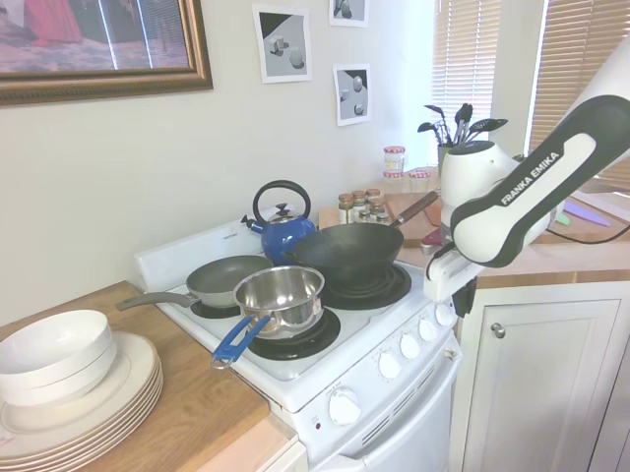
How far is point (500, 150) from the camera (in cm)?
57.2
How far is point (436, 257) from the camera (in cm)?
63.7
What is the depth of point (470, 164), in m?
0.573
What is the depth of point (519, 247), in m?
0.484
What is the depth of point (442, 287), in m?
0.653
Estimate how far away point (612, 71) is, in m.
0.378
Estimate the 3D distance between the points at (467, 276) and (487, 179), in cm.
19.5
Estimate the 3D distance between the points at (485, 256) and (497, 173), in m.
0.138
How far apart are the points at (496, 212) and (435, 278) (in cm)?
19.8
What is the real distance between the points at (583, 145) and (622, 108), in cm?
4.3
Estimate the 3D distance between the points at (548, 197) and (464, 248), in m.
0.128
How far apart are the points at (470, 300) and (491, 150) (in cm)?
31.0
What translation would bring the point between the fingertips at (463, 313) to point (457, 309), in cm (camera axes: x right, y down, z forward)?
-1.4, -0.9, -0.6
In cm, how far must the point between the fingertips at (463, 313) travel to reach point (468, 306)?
2.9
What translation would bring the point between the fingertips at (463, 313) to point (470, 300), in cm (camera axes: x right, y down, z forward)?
0.3, -3.0, -2.6
